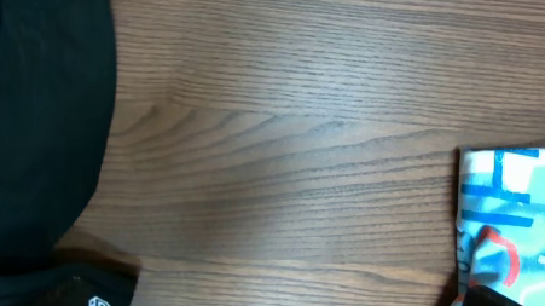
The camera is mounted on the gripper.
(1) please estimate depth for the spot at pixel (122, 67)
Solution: It's 30.4 centimeters away.
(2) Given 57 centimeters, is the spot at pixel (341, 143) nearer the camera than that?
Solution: yes
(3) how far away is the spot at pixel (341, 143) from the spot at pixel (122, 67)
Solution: It comes to 18.1 centimeters.
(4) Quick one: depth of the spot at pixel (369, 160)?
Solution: Depth: 32.1 centimeters.
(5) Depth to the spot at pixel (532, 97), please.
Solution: 32.3 centimeters or so.
